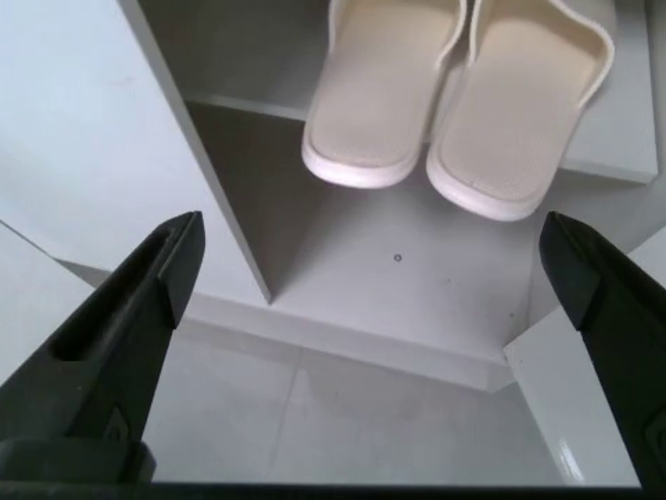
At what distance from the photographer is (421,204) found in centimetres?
56.2

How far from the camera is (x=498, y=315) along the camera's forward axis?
1.668 feet

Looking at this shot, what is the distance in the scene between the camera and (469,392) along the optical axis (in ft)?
2.04

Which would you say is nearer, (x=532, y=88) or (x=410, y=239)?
(x=532, y=88)

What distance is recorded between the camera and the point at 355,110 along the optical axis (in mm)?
309

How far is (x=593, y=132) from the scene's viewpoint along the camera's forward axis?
0.30 meters

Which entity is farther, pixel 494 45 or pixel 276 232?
pixel 276 232

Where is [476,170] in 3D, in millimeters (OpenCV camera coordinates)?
(92, -51, 285)

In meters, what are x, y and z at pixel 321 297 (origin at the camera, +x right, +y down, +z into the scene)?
(-0.013, 0.055, 0.524)

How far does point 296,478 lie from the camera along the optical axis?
0.60 metres

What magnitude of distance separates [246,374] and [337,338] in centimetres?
14.1

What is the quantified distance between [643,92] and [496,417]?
455 mm

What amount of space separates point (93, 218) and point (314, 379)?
365 millimetres

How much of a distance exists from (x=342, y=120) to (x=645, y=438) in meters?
0.26

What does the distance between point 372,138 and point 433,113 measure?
5.1 cm

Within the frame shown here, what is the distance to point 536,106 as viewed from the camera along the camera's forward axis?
30.3 cm

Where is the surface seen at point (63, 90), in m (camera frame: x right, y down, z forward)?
(-0.153, -0.090, 0.257)

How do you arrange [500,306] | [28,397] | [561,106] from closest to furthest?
[28,397] < [561,106] < [500,306]

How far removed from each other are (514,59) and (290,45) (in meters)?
0.17

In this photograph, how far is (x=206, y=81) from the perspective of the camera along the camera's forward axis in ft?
1.12

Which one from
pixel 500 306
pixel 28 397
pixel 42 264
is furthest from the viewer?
pixel 42 264

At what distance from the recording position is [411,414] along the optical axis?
2.026 feet

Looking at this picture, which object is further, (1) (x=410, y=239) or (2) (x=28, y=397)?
(1) (x=410, y=239)
